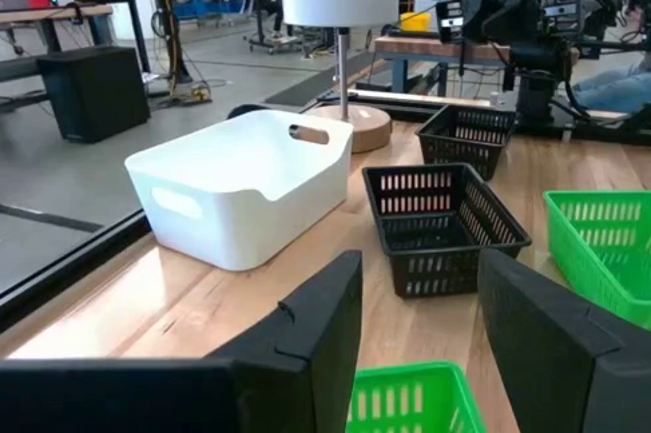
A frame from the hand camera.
In which direction and by how much should the end effector translate sideways to align with the white basket @ (227, 170), in centimeters? Count right as positive.
-17.8

How far away does the black basket @ (444, 218) sit from the point where this was shot, in centimeters?
44.4

how much to nudge the hand left or right for the green basket @ (646, 259)
In centimeters, please. Use signs: + is right.
+21.9

How should I move, left or right, to get my gripper in line with the black basket @ (444, 218)?
right

